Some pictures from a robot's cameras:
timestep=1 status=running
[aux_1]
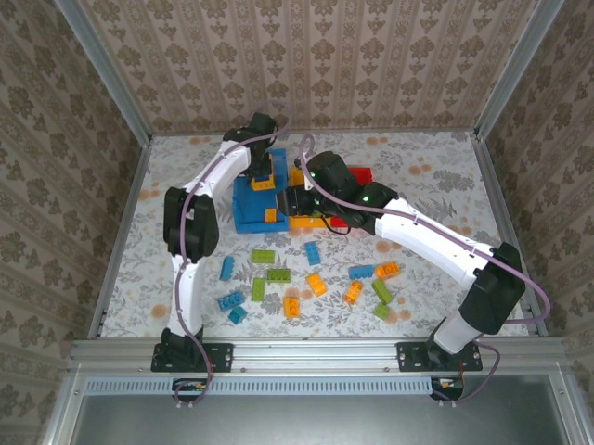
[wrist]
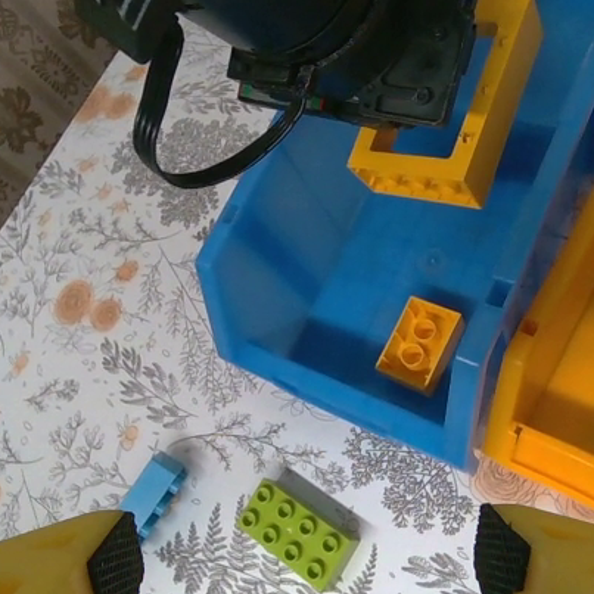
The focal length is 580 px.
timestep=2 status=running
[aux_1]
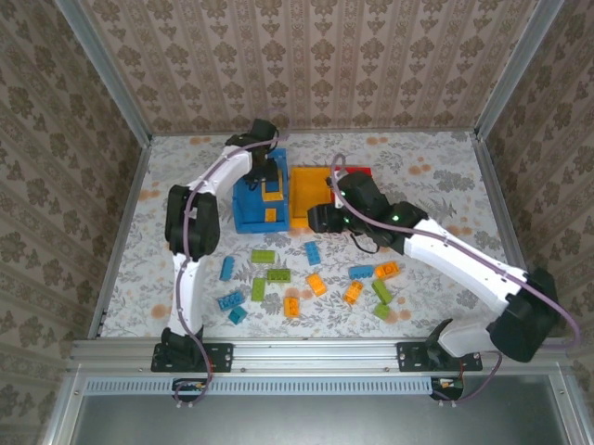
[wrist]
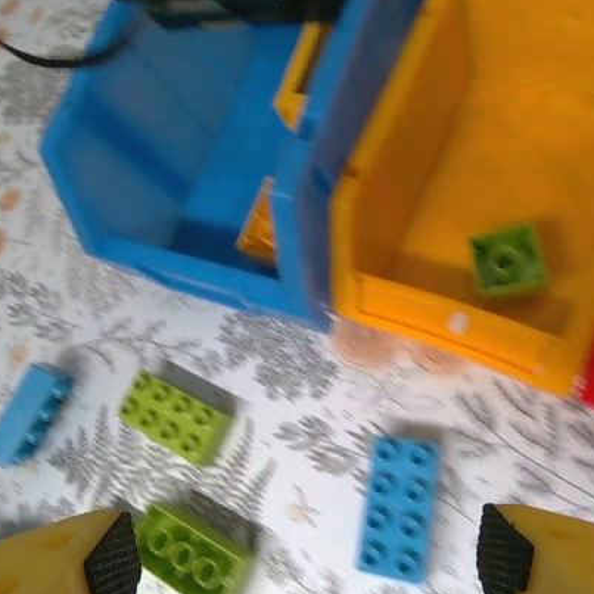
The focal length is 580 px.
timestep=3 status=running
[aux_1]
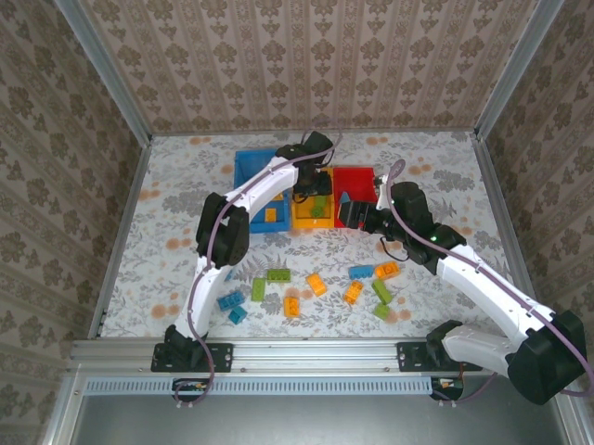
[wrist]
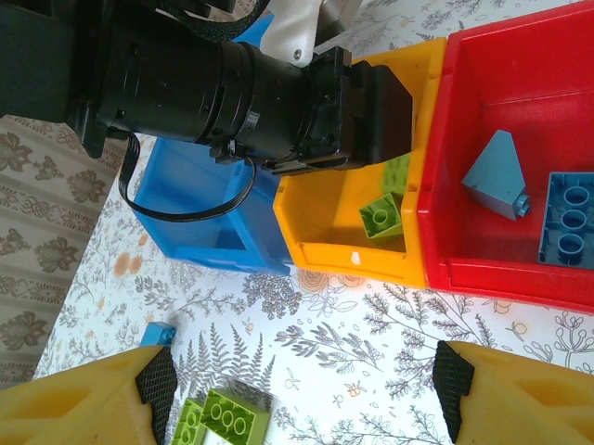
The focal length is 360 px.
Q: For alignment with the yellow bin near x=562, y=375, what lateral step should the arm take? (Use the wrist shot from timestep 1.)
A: Right: 14.2 centimetres
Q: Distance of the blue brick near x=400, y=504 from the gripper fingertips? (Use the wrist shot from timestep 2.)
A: 18.9 centimetres
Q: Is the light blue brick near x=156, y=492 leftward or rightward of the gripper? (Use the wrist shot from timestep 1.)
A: Left
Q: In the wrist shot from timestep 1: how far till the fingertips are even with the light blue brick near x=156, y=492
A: 20.4 centimetres
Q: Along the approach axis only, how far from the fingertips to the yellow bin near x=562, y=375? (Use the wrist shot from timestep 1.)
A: 19.6 centimetres
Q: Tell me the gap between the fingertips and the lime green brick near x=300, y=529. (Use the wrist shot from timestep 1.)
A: 23.7 centimetres
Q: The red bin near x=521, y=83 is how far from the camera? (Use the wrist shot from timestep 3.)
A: 27.4 centimetres
